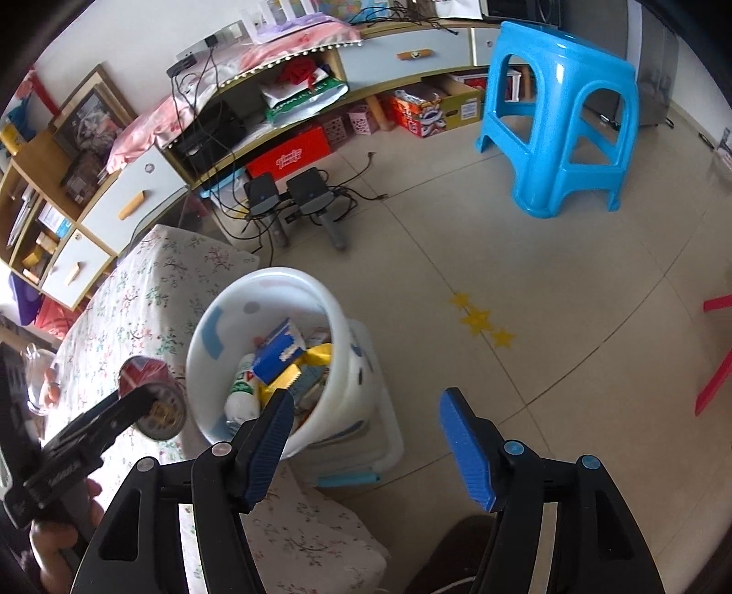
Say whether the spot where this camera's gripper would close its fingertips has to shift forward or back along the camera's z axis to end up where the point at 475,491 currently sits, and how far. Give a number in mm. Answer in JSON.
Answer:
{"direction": "back", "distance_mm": 63}

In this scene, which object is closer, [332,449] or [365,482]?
[365,482]

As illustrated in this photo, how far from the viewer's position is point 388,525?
1.334 ft

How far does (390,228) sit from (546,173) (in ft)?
1.343

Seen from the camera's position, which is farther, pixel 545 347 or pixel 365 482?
pixel 545 347

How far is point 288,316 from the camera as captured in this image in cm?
34.3

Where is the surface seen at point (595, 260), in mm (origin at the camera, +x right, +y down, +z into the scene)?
(542, -145, 498)

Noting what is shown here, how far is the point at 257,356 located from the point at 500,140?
0.742 metres

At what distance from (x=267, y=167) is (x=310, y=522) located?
3.114 feet

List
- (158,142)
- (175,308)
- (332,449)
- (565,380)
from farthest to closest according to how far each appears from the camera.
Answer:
(158,142) > (565,380) > (332,449) > (175,308)

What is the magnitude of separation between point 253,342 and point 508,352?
1.423ft

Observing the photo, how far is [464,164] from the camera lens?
0.699 meters

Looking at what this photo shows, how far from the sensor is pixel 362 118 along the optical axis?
31.20 inches

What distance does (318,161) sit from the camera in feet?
2.791

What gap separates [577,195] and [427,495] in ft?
2.756

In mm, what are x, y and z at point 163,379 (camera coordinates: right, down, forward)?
(-147, 42, 162)

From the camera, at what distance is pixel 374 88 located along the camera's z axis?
645mm

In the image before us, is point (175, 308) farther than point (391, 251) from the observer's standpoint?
No

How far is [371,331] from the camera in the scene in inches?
22.05

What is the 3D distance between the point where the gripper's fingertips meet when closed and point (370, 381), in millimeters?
198

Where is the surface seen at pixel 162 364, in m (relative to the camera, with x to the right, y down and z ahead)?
(-0.160, 0.034, 0.176)

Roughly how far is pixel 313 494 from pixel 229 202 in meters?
0.873

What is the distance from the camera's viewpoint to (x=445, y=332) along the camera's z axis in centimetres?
52.5

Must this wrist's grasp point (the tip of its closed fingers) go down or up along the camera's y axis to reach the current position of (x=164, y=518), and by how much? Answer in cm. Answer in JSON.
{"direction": "down", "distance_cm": 2.0}

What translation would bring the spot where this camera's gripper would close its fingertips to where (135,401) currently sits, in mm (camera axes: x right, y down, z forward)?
(-156, 17, 6)

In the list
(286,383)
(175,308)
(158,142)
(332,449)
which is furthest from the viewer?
(158,142)

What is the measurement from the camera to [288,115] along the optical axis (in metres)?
0.610
